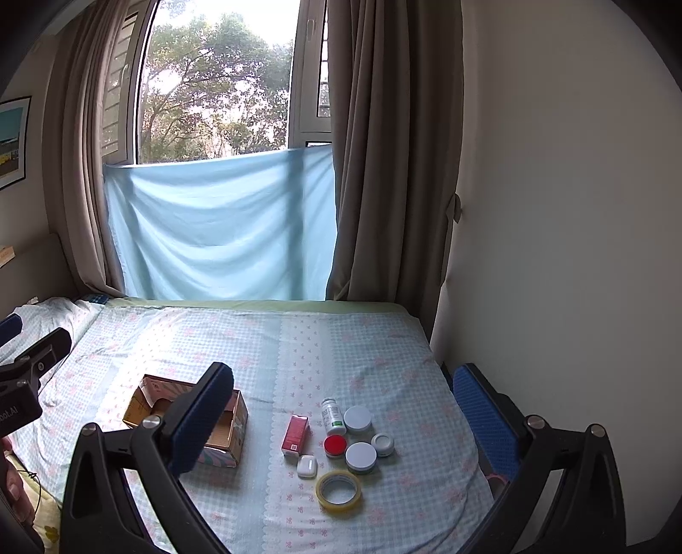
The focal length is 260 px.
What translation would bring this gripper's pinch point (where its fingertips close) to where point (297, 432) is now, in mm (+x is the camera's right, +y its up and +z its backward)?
(-103, -295, -420)

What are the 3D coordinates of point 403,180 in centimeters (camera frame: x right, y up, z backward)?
(22.5, 40.6, -86.9)

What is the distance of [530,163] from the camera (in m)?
0.50

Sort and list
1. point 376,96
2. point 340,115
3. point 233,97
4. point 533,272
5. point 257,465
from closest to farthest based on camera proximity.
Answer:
point 257,465 → point 533,272 → point 376,96 → point 340,115 → point 233,97

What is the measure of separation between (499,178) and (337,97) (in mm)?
617

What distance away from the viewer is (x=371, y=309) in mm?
1051

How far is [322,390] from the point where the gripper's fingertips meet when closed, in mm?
625

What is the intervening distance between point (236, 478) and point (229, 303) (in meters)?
0.73

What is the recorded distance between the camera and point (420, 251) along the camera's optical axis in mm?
1036

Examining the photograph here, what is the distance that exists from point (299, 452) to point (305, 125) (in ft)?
3.78

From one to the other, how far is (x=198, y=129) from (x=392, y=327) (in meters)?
1.22

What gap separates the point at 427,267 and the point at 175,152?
1282 millimetres

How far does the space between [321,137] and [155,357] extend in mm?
1080

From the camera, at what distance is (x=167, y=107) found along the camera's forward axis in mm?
808

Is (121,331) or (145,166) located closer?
(121,331)

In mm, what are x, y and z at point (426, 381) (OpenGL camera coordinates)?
(258, -272, -734)

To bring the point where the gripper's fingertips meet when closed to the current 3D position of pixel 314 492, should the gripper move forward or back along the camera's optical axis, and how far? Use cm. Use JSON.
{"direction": "forward", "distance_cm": 31.6}

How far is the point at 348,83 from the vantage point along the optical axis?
711mm

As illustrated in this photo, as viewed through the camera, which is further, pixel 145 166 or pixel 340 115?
pixel 145 166

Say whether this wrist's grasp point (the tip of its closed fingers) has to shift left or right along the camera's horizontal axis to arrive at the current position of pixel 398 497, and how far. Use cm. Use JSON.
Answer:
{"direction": "right", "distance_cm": 12.4}

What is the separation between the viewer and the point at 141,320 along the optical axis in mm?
884

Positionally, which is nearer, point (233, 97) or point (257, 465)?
point (257, 465)

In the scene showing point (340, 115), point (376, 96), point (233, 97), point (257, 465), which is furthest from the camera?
point (233, 97)

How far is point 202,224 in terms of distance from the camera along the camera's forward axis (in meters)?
1.09

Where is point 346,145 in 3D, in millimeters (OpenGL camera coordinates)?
(19, 510, -813)

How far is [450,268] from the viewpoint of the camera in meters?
1.00

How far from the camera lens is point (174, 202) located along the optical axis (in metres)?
1.02
